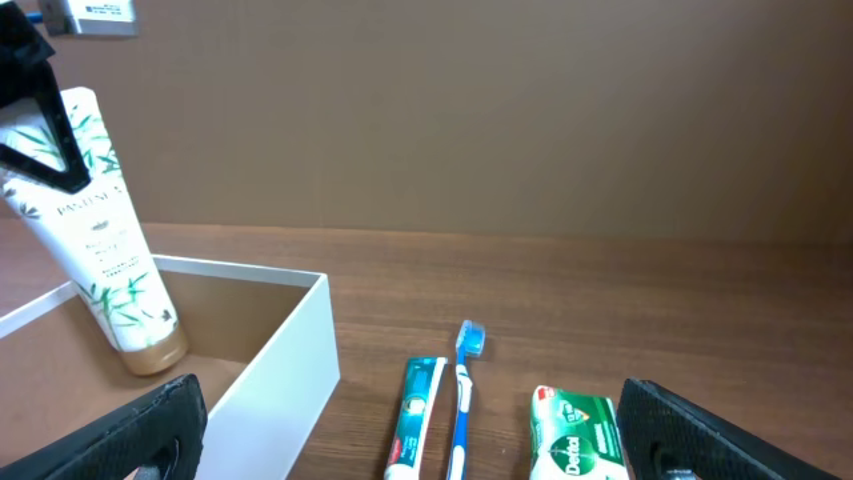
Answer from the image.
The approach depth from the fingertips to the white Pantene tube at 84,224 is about 19.0 cm.
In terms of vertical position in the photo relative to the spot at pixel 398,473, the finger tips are further up.
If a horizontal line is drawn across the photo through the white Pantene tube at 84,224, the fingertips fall below it.
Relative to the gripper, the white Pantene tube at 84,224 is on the left.
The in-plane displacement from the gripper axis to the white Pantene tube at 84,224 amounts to 22.6 cm left and 3.9 cm down.
